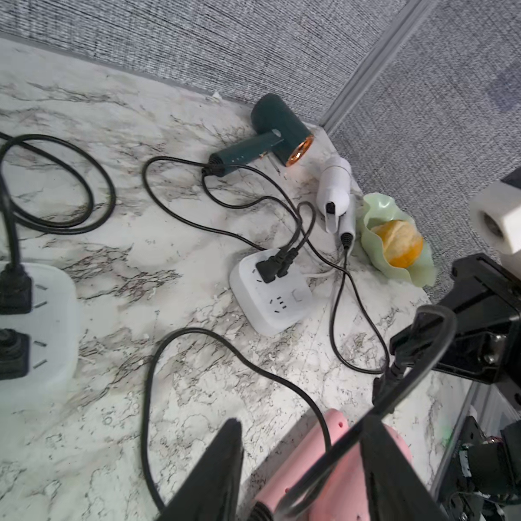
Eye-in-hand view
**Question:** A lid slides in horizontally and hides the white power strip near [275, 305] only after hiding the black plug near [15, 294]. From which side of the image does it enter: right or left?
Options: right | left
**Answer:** left

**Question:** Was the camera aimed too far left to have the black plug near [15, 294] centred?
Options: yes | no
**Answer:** no

